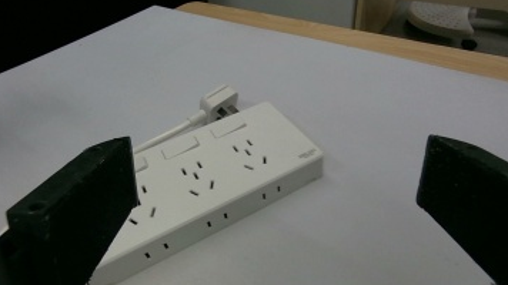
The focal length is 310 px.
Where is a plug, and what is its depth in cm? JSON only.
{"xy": [217, 103], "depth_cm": 28.6}
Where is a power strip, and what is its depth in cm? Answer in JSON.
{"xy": [223, 170], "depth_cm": 23.1}
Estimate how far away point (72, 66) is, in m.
0.448
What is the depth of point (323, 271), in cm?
19.1
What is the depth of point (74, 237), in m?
0.065
